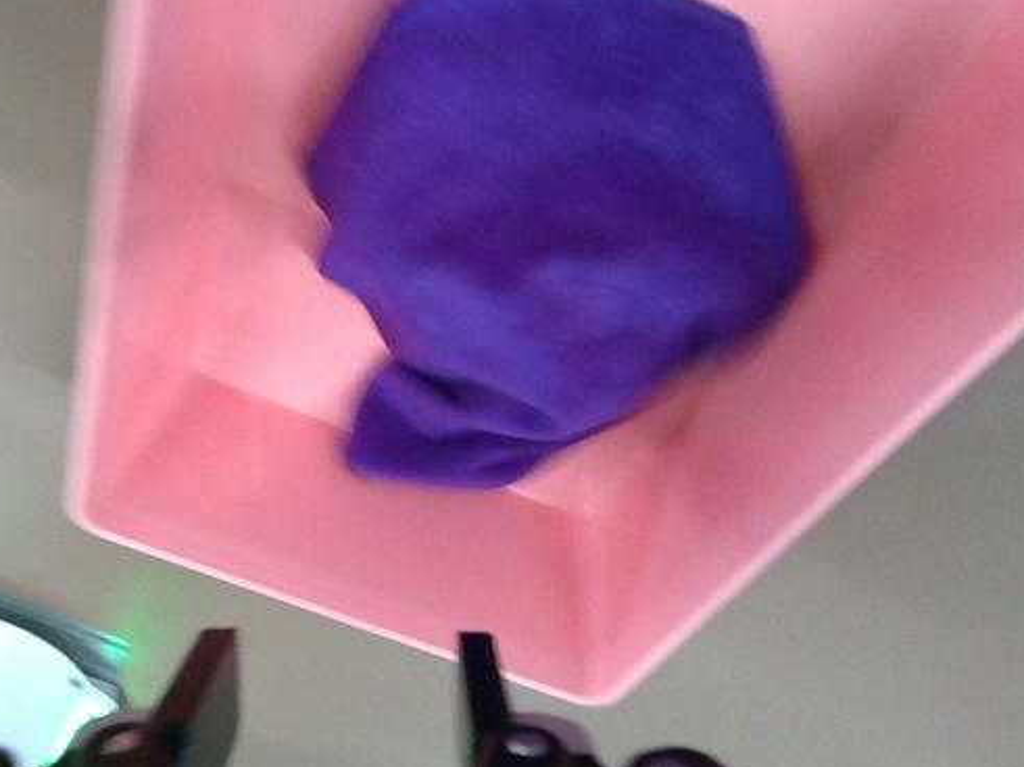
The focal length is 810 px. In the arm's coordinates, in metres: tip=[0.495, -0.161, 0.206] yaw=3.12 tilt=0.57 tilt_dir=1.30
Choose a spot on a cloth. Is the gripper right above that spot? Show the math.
Cloth: pixel (551, 176)
Spot straight below the gripper: (444, 261)
Gap right in the image ≈ 0.035 m
Gap up in the image ≈ 0.031 m
Image right, in the arm's axes = (cos(yaw), sin(yaw)) = (cos(3.12), sin(3.12)) = (-1.000, 0.022)
Image up, in the arm's axes = (-sin(yaw), cos(yaw)) = (-0.022, -1.000)
Move = gap right * image right + gap up * image up = 0.035 * (-1.000, 0.022) + 0.031 * (-0.022, -1.000) = (-0.036, -0.030) m
Target = tip + move = (0.495, -0.161) + (-0.036, -0.030) = (0.459, -0.191) m
Length of the move = sqrt((-0.036)^2 + (-0.030)^2) = 0.047 m
Lined up (within 0.02 m)? 0.047 >= 0.02, so no
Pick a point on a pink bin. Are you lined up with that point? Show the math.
Pink bin: pixel (904, 3)
Spot straight below the gripper: (444, 261)
Gap right in the image ≈ 0.139 m
Gap up in the image ≈ 0.087 m
Image right, in the arm's axes = (cos(yaw), sin(yaw)) = (cos(3.12), sin(3.12)) = (-1.000, 0.022)
Image up, in the arm's axes = (-sin(yaw), cos(yaw)) = (-0.022, -1.000)
Move = gap right * image right + gap up * image up = 0.139 * (-1.000, 0.022) + 0.087 * (-0.022, -1.000) = (-0.141, -0.084) m
Target = tip + move = (0.495, -0.161) + (-0.141, -0.084) = (0.354, -0.245) m
Length of the move = sqrt((-0.141)^2 + (-0.084)^2) = 0.164 m
Lined up (within 0.02 m)? 0.164 >= 0.02, so no
